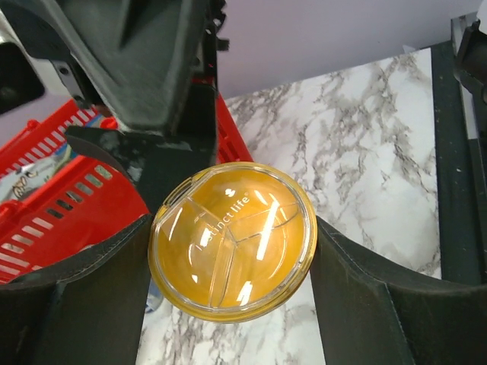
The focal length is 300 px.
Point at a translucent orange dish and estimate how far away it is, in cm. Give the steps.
Location: (232, 246)
Endpoints: (150, 242), (316, 242)
Apparent size = 316 - 150 = 166 px
Real size: about 7.1 cm
Distance = focal length * real size / apparent size = 300 * 7.1 / 166 = 12.8 cm
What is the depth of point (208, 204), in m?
0.14
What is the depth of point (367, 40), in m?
0.60
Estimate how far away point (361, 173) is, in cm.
43.0
